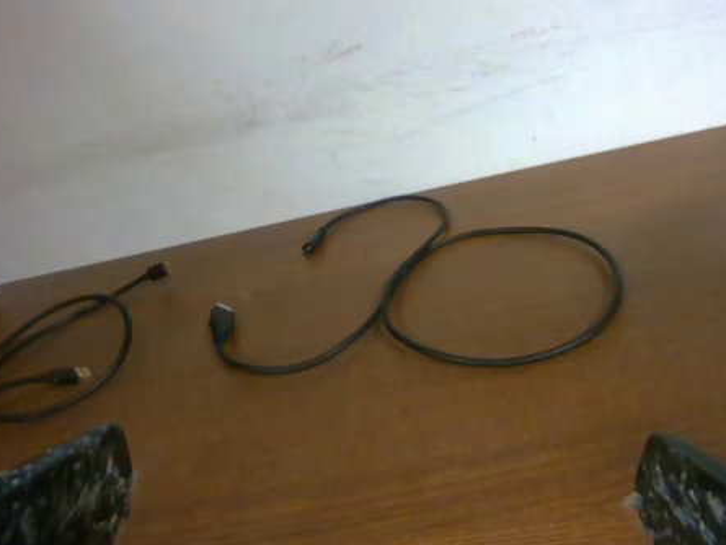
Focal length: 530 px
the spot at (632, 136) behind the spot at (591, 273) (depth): 17.0cm
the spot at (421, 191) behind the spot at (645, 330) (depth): 27.7cm
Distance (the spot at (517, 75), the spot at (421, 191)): 16.2cm
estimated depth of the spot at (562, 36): 52.6cm
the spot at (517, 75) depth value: 54.7cm
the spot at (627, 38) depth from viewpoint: 52.4cm
